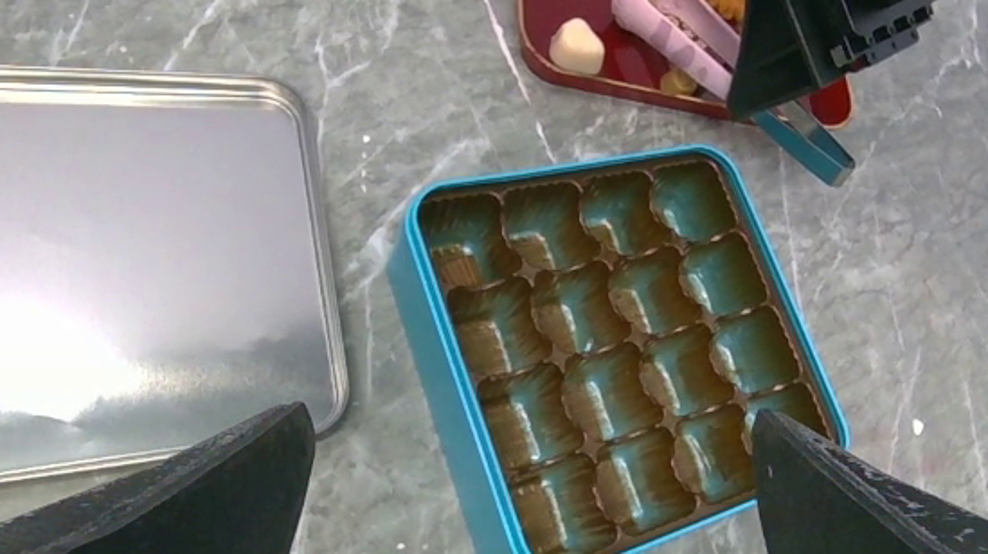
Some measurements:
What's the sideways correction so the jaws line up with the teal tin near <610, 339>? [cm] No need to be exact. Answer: right: 3
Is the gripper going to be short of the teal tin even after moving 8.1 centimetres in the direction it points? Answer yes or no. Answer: Yes
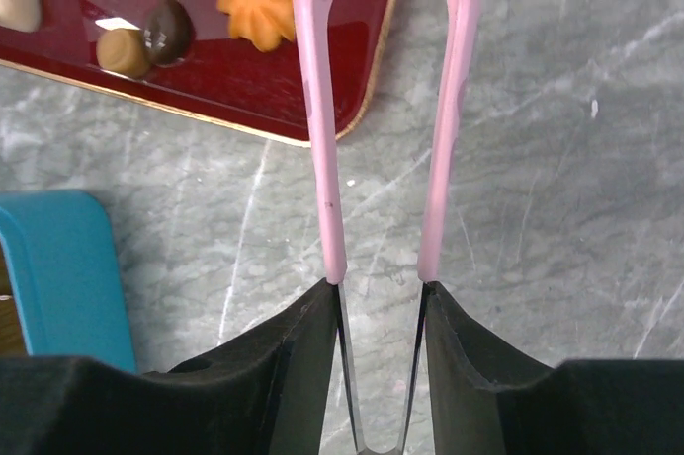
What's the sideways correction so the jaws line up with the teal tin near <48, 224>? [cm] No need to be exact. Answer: left: 16
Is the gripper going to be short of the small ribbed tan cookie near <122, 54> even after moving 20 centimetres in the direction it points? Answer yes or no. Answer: No
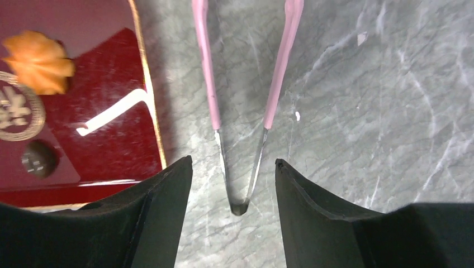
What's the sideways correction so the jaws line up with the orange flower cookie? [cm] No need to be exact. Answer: left: 13
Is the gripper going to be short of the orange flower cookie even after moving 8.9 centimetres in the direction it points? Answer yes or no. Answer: No
